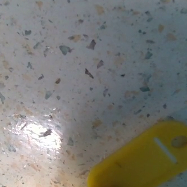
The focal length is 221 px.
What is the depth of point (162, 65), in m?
0.08
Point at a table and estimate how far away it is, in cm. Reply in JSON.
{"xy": [28, 64], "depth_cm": 8.2}
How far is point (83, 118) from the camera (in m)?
0.09
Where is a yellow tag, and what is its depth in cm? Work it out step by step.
Position in the image: (145, 160)
Opposite edges: (128, 142), (158, 186)
Span in pixels = sqrt((158 - 128)^2 + (186 - 142)^2) = 53 px
Actual span ≈ 2.1 cm
Distance from the camera = focal length * actual span / span in pixels = 221 * 2.1 / 53 = 8.8 cm
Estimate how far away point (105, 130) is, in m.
0.09
